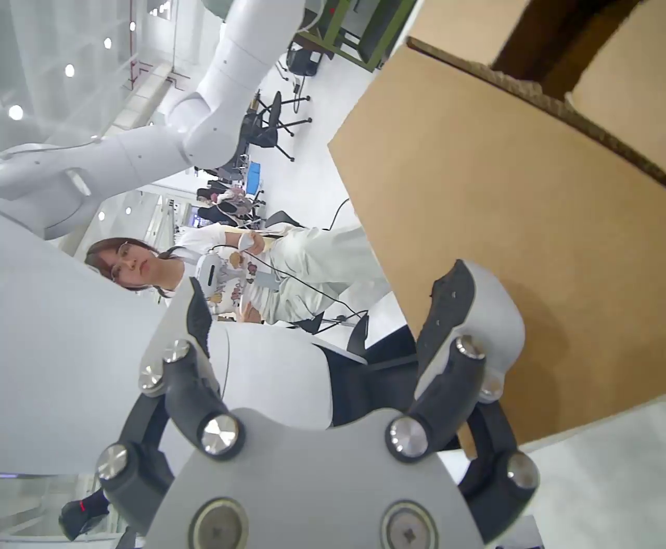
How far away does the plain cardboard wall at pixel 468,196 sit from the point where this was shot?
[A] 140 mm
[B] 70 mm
[A]
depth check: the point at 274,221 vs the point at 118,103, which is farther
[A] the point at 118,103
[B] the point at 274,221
[A]
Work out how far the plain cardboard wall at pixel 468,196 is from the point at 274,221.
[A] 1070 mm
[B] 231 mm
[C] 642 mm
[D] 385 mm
[A]
